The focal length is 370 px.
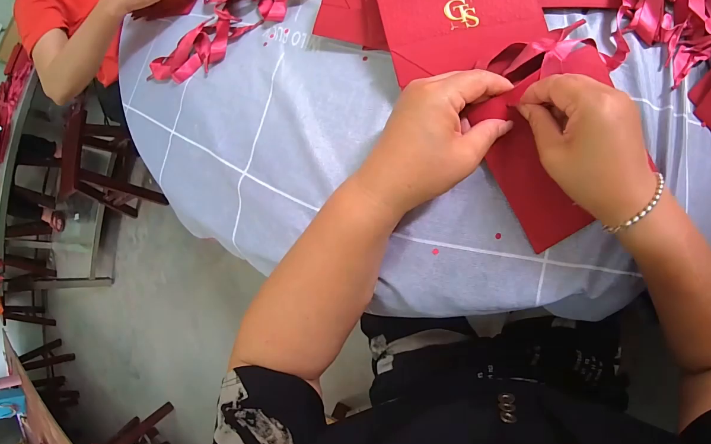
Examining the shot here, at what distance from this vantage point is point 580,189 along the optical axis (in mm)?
204

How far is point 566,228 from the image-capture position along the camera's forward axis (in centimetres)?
26.7

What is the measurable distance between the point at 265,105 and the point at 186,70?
15.4 centimetres

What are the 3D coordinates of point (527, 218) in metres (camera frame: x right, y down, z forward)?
(0.141, -0.004, 0.277)

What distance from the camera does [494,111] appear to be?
25.9 centimetres

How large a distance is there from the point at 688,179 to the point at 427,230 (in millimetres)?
256

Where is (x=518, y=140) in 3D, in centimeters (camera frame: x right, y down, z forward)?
(13.1, -6.9, 27.2)

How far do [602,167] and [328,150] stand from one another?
0.241 metres

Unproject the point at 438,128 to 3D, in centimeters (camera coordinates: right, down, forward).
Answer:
(5.1, -6.0, 22.4)

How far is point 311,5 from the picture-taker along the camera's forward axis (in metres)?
0.380

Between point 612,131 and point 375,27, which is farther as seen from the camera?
point 375,27

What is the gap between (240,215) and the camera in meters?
0.376

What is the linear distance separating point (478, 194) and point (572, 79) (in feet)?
0.420

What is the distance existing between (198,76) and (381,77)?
0.852ft

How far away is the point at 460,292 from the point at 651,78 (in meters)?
0.285

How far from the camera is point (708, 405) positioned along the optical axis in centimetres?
15.0

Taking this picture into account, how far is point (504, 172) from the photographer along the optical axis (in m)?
0.282

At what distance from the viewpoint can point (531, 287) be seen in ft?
0.908

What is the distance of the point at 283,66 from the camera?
1.236 feet
